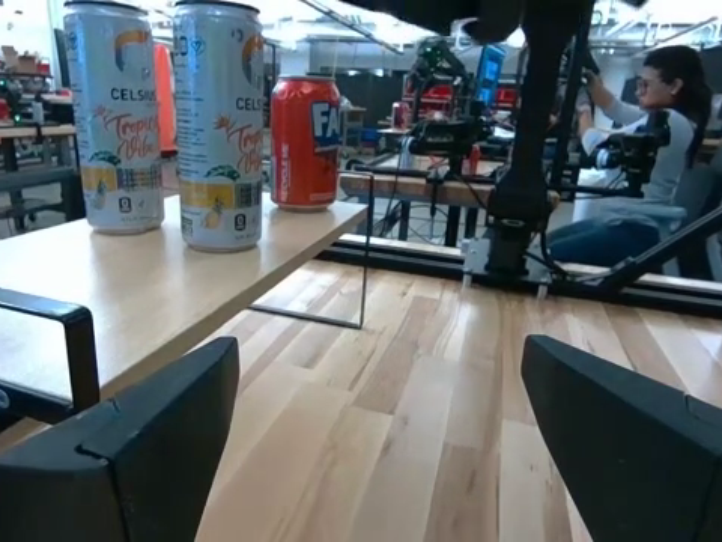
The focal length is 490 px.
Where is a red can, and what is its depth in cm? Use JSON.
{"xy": [306, 98], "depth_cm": 43.1}
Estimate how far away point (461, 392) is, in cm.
45.5
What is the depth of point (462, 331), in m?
0.581
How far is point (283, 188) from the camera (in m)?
0.462
